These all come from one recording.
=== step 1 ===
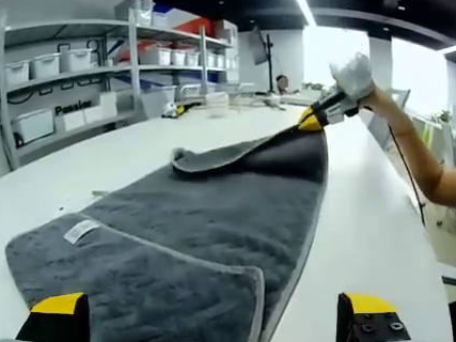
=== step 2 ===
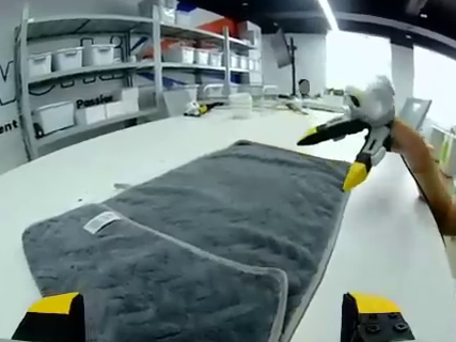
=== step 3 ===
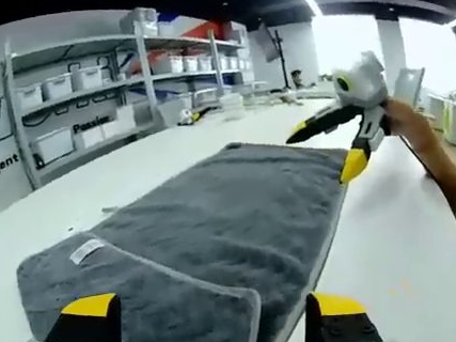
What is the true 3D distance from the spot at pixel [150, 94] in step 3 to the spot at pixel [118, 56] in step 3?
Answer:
40.1 inches
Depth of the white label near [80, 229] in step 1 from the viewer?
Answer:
10.1 inches
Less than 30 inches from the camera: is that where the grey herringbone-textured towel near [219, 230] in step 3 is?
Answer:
yes
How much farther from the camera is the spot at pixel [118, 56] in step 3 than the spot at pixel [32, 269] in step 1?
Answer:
97.3 inches
